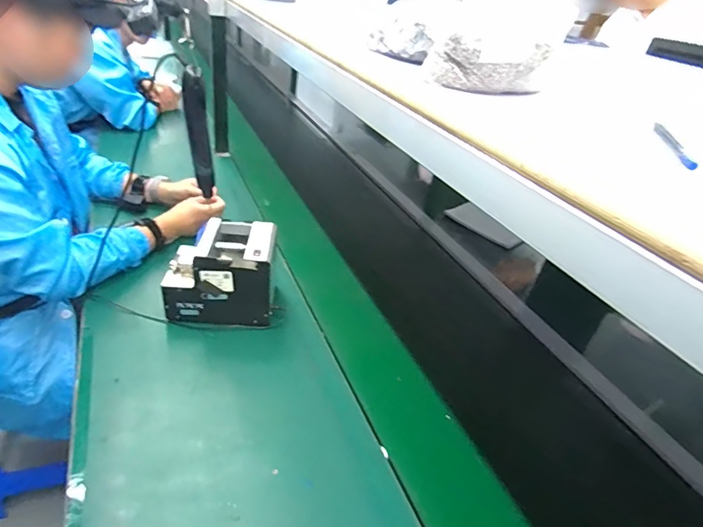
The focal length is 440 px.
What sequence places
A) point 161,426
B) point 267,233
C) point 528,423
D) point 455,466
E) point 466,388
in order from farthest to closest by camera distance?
point 466,388, point 528,423, point 455,466, point 267,233, point 161,426

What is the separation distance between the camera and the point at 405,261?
69.54 inches

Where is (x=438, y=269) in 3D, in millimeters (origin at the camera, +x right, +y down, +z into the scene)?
(319, 22, 1645)

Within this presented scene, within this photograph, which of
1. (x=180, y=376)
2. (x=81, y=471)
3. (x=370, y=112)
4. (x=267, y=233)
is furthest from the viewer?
(x=370, y=112)

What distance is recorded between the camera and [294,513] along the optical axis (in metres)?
0.537

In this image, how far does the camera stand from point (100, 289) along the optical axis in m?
0.849

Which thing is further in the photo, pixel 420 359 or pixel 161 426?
pixel 420 359

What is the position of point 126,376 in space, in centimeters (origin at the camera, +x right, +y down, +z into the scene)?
(-35.0, 17.7, 66.9)

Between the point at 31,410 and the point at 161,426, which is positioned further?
the point at 31,410

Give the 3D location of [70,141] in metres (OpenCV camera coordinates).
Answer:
(-0.689, -0.298, 1.049)

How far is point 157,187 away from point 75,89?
2.305 feet

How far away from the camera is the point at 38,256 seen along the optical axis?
73.2 centimetres

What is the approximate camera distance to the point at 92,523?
49.5 centimetres

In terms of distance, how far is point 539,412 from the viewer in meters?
1.258

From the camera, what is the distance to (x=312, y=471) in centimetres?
58.2

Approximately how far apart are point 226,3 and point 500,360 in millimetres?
1344

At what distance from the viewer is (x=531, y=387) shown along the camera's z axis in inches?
50.24

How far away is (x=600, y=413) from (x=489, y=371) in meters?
0.312

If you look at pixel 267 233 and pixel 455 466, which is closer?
pixel 267 233

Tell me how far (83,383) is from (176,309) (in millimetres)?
180

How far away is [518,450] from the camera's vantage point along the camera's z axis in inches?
49.55

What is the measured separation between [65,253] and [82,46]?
0.381m

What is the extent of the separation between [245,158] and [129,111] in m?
0.481
